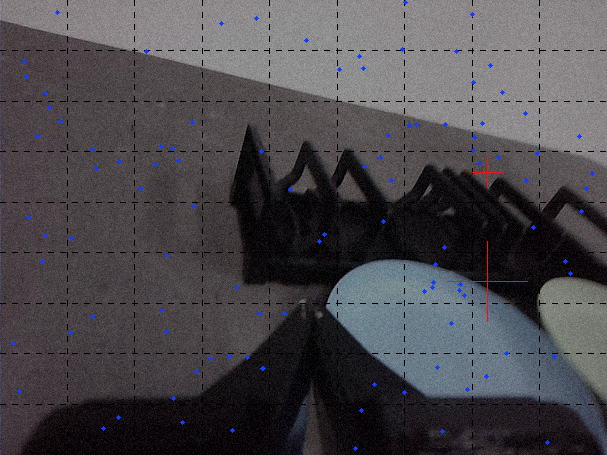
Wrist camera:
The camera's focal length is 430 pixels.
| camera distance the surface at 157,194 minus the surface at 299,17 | -33.6 centimetres |
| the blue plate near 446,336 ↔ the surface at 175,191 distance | 27.1 centimetres |
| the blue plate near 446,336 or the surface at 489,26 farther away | The surface at 489,26 |
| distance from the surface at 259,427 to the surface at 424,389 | 26.5 centimetres |
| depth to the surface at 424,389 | 30.1 centimetres |
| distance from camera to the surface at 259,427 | 6.4 centimetres |
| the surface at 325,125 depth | 68.5 centimetres |
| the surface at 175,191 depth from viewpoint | 40.2 centimetres |
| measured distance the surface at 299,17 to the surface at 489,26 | 37.2 centimetres |
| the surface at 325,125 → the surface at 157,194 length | 36.2 centimetres |
